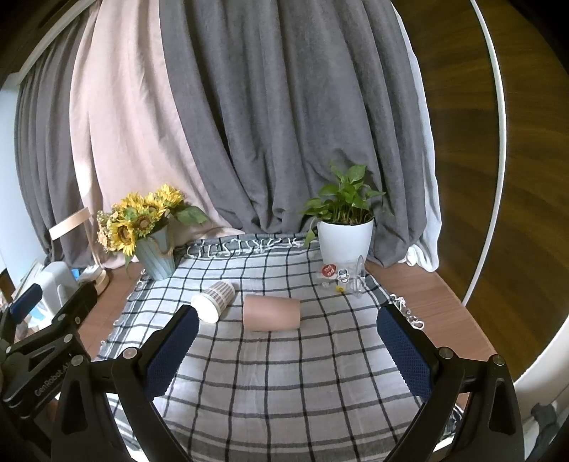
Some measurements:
Q1. In top-left-origin pixel coordinates, would checking whether the y of the plain pink cup is below the y of the white potted plant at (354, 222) numerically return true?
A1. no

Q2. Answer true or false: the plain pink cup is to the right of the white potted plant.
A2. false

Q3. If this camera image were flipped horizontally once, which side of the white potted plant would the plain pink cup be on: left or right?
A3. right

Q4. A caption banner slides in from one edge of the photo. From which edge, bottom or top, must it come to cover the plain pink cup before the white potted plant?
A4. bottom

